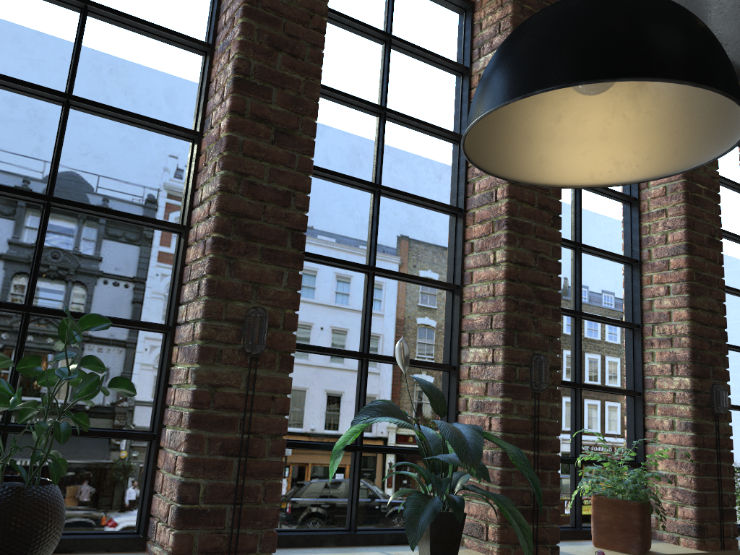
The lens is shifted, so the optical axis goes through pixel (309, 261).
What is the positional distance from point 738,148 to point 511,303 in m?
2.69

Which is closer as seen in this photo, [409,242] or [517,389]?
[517,389]

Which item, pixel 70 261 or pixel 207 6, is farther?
pixel 207 6

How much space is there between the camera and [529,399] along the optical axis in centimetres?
246

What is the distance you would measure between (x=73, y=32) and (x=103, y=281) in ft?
2.72

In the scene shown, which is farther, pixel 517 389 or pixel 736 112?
pixel 517 389

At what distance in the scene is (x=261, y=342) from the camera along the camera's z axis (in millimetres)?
1883

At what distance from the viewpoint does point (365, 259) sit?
2537 mm

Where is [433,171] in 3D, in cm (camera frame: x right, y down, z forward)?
(54, -39, 278)

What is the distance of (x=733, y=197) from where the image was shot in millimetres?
3971

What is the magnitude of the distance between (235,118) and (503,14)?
1487 millimetres

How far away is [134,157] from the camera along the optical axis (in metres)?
2.14

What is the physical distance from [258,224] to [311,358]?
0.61 metres

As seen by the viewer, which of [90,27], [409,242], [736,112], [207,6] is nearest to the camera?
[736,112]

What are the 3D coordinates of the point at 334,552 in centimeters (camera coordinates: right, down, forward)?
(9, 98, 214)

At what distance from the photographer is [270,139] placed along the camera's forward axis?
208 centimetres

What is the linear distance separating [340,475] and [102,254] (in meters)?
1.16

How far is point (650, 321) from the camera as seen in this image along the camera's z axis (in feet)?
10.6

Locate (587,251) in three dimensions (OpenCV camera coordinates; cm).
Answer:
(140, -5, 321)

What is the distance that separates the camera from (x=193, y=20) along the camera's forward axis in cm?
232

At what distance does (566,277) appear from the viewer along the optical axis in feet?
10.2

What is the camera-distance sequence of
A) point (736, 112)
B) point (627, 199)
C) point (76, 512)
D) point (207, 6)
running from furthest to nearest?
point (627, 199), point (207, 6), point (76, 512), point (736, 112)

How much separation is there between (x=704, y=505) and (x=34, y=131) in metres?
3.20
